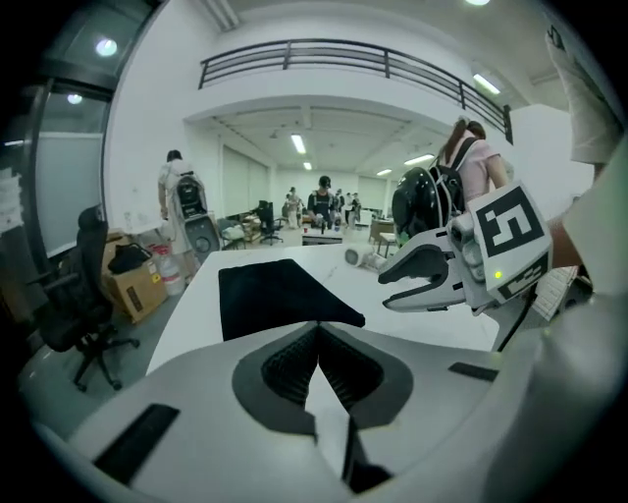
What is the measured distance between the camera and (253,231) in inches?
169.29

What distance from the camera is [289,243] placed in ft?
13.086

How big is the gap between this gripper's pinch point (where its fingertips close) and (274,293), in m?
0.242

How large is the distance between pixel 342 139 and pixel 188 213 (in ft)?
12.195

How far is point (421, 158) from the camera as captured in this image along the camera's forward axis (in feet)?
9.425

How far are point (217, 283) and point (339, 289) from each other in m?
0.325

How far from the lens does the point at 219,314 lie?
25.2 centimetres

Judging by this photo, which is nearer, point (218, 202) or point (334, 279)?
point (334, 279)

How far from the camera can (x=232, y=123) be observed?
7.503 feet

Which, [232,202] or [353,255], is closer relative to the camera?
[353,255]

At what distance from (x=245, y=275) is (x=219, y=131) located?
11.964ft

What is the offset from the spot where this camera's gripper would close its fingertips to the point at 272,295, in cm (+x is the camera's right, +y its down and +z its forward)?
(-10.7, 4.9, 20.5)

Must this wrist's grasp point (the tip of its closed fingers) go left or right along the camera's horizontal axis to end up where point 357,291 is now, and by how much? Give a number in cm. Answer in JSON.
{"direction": "right", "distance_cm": 10.0}

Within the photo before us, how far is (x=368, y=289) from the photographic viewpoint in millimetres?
389

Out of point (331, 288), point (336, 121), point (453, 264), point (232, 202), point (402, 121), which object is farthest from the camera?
point (232, 202)

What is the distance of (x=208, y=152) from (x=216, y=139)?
404 millimetres

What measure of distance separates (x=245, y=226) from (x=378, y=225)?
3814mm

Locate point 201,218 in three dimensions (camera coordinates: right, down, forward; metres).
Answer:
(-1.199, -0.317, 1.310)

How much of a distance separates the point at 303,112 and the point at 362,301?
117.48 inches

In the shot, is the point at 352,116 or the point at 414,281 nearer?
the point at 414,281

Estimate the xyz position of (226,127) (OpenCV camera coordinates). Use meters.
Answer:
(-1.940, -2.611, 2.361)

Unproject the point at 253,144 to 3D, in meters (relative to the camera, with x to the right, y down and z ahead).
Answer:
(-1.859, -3.067, 3.670)

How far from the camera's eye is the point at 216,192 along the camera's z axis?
2.698 metres

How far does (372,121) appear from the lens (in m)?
2.203

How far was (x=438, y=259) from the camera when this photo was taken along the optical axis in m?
0.159

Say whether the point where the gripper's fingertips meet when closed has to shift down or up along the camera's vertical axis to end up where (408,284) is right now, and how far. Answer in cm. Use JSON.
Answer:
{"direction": "down", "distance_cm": 5.7}

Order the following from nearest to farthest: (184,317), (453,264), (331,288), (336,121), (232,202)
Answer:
(453,264), (184,317), (331,288), (336,121), (232,202)
